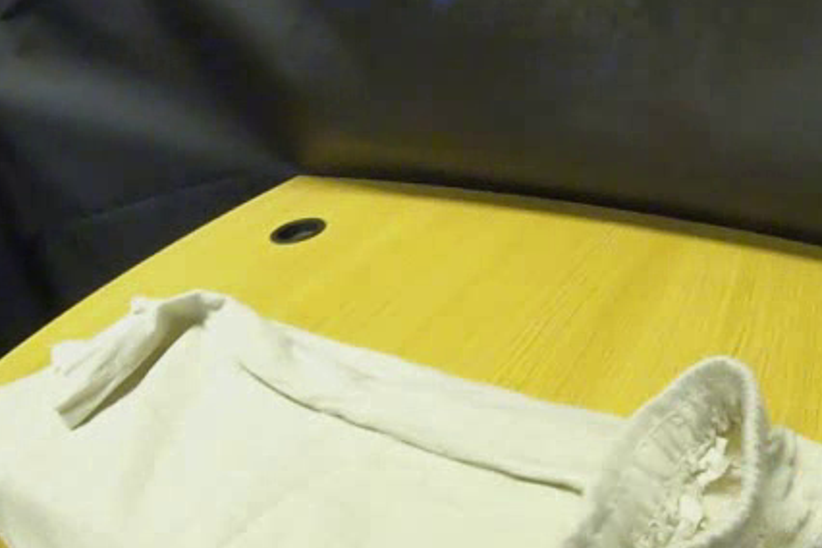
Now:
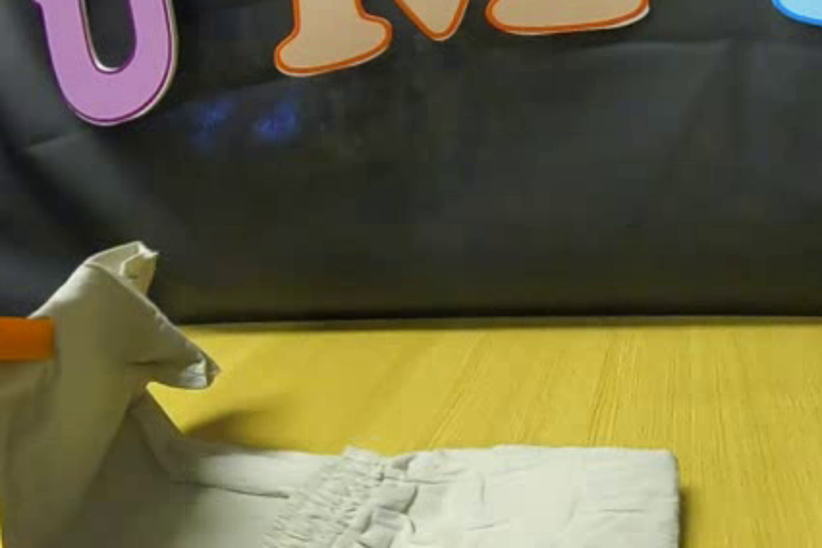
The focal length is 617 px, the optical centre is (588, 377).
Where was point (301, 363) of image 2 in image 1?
[490, 249]
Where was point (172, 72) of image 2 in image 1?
out of view
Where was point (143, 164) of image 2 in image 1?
out of view
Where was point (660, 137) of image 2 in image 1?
out of view
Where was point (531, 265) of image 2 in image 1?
out of view
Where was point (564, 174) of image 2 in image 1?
out of view
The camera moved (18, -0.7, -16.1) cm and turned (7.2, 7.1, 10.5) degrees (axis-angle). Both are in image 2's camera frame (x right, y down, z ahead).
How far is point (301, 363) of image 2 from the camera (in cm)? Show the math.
Match in image 1: (490, 249)
Lens distortion: too large to triangulate
Depth by eye ~ 65.5 cm
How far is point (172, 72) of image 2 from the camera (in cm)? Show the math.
Match in image 1: out of view, so can't triangulate
Depth by eye ~ 50.5 cm
